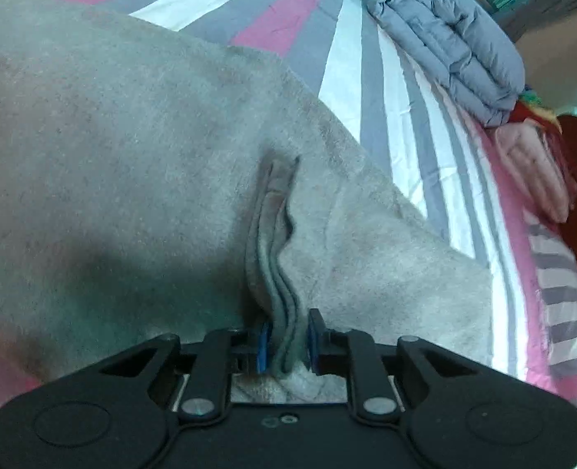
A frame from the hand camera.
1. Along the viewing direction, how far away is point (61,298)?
10.7 centimetres
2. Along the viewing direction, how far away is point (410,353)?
8.2 centimetres
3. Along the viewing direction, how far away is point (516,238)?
54.6 centimetres
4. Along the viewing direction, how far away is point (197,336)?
13.7 centimetres
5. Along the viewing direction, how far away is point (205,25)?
23.7 centimetres
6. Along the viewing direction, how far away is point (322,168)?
21.7 centimetres
